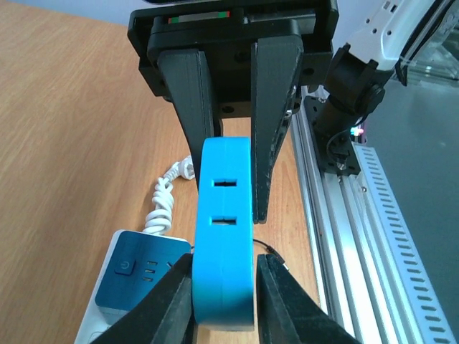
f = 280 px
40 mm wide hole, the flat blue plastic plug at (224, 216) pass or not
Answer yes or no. Yes.
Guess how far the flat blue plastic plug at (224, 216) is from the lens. Around 83 mm.
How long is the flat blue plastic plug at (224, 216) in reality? Around 60 mm.
